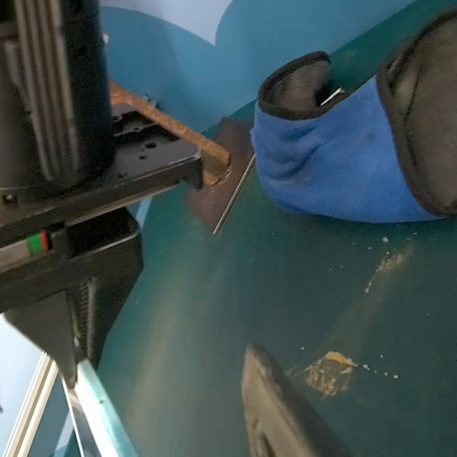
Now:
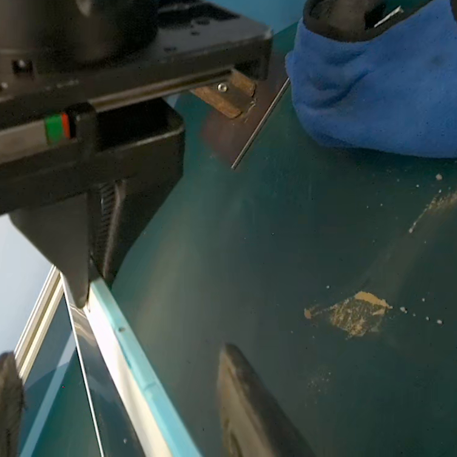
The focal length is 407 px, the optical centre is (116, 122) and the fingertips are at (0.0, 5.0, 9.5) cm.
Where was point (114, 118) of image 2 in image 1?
[82, 230]
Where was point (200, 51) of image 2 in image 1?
[145, 175]
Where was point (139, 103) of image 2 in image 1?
[102, 215]
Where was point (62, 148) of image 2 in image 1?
[42, 258]
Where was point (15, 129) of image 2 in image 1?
[5, 248]
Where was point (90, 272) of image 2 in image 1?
[76, 355]
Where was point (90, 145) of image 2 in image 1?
[64, 253]
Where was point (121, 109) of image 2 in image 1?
[88, 221]
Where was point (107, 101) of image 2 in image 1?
[76, 217]
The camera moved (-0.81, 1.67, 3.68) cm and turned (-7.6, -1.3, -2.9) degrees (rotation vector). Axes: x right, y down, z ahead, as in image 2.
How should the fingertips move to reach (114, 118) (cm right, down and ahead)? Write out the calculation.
Same point in image 1: (82, 230)
Lens distortion: small, but non-square pixels can throw off triangulation
Estimated depth ≈ 9.4 cm
Right of the camera = (x - centre x) * depth / focal length = (114 - 116) * 9.4 / 407 = 0.0 cm
Down from the camera = (y - centre y) * depth / focal length = (118 - 122) * 9.4 / 407 = -0.1 cm
From the fingertips = (right, down, depth) - fingertips = (0.0, -0.1, 9.4) - (0.0, 5.0, 9.5) = (0.0, -5.1, -0.1) cm
Is that point where the fingertips would close? no
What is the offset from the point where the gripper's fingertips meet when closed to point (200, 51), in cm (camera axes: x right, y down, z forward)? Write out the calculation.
Same point in image 1: (145, 175)
Lens distortion: small, but non-square pixels can throw off triangulation
Estimated depth ≈ 9.1 cm
Right of the camera = (x - centre x) * depth / focal length = (200 - 116) * 9.1 / 407 = 1.9 cm
Down from the camera = (y - centre y) * depth / focal length = (51 - 122) * 9.1 / 407 = -1.6 cm
From the fingertips = (right, down, depth) - fingertips = (1.9, -1.6, 9.1) - (0.0, 5.0, 9.5) = (1.9, -6.6, -0.4) cm
Is that point where the fingertips would close? no
